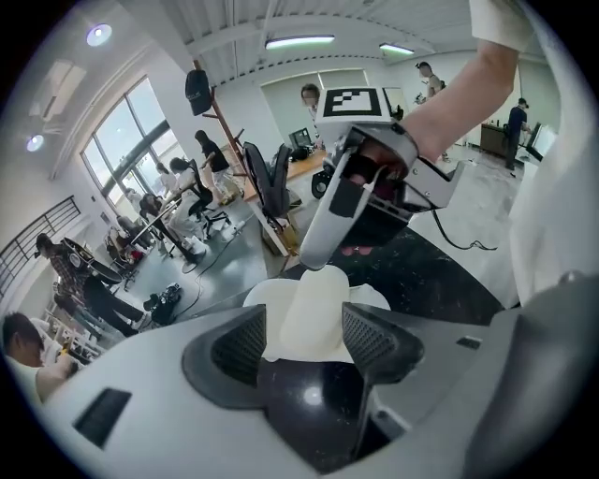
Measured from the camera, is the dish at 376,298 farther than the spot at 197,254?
No.
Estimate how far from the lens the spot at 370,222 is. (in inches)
5.3 in.
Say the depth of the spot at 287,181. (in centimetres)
106.5 cm.
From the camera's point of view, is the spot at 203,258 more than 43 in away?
Yes.
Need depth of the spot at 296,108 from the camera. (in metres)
2.945 m.
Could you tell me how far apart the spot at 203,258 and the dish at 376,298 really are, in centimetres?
191.9 cm.
